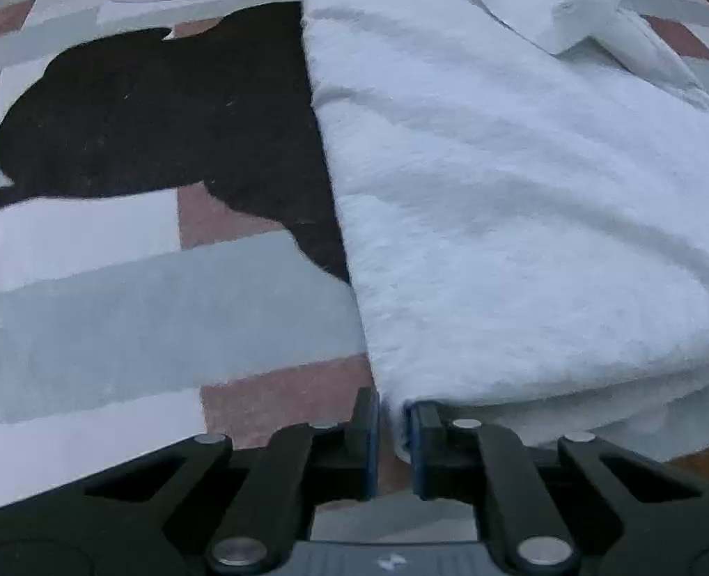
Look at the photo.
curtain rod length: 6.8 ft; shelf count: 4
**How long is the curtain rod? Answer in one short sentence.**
The curtain rod is 6.8 ft long.

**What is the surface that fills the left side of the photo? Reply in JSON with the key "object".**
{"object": "patterned fabric, like a rug or blanket"}

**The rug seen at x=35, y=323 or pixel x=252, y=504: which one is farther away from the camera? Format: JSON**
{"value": "rug seen at x=35, y=323"}

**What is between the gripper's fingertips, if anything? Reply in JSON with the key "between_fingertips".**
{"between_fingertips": "corner of a folded white cloth"}

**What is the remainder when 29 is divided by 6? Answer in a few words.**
The remainder is 5.

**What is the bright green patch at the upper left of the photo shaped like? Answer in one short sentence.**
The patch at the upper left is black rather than green, and it has an irregular, curvy shape.

